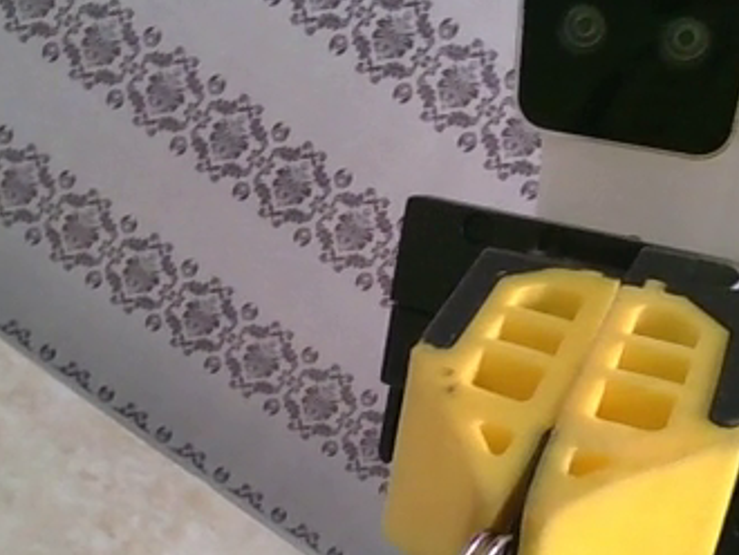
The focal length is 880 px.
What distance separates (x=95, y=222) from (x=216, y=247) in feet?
0.331

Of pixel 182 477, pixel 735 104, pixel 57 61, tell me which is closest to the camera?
pixel 735 104

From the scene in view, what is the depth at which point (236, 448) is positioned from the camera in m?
0.742

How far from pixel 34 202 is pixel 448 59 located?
34.8 cm

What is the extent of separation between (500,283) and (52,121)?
0.629m

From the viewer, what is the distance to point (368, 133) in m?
0.681

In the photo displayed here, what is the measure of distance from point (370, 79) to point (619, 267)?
524 mm

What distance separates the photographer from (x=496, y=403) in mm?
125

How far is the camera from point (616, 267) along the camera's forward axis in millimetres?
172

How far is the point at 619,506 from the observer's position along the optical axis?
0.363 ft

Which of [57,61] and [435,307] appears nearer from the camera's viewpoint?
[435,307]

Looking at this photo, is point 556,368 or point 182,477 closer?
point 556,368

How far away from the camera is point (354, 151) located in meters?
0.685

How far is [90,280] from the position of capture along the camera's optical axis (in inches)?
28.71

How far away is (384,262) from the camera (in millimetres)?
699

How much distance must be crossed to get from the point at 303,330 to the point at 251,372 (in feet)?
0.190

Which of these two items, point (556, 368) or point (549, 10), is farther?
point (549, 10)

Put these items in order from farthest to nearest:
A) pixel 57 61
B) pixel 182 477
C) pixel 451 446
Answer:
pixel 57 61 > pixel 182 477 > pixel 451 446

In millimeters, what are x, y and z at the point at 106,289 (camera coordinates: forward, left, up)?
(729, 216, -11)

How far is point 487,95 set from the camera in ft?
2.183

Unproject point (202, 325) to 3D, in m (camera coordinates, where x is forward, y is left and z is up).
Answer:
(0.726, 0.137, -0.040)

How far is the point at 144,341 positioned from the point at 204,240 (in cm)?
10.2

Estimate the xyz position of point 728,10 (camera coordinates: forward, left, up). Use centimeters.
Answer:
(15.3, -6.1, 4.5)
